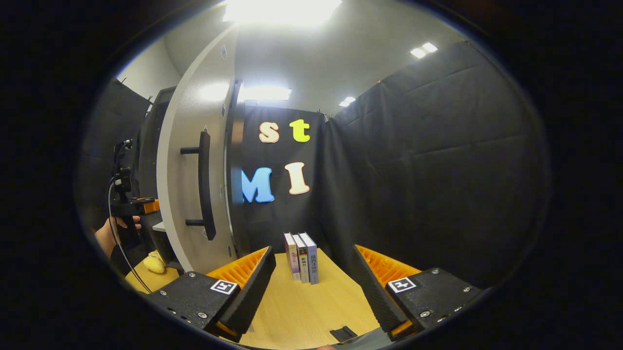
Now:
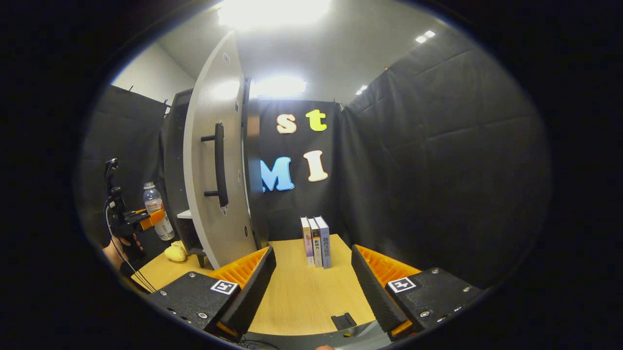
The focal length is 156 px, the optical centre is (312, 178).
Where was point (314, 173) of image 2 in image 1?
[295, 185]
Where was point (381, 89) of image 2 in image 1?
[371, 102]
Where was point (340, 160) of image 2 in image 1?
[322, 173]
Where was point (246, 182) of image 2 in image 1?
[227, 191]
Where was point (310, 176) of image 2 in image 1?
[291, 188]
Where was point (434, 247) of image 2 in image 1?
[421, 259]
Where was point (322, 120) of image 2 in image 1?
[306, 131]
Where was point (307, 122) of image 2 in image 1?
[290, 132]
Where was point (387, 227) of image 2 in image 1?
[370, 241]
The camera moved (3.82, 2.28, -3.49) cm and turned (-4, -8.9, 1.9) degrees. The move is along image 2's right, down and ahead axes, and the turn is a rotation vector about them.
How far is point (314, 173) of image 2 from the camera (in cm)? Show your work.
Same point in image 1: (295, 185)
Lens distortion: small
With the camera's turn undone = (295, 185) rotated by (4, 8.9, -1.9) degrees = (319, 174)
Shift in x = 319 - 314 = 5 px, too small to triangulate
Depth ≈ 113.8 cm
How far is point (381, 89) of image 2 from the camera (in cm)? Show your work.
Same point in image 1: (371, 102)
Lens distortion: too large to triangulate
Depth ≈ 71.6 cm
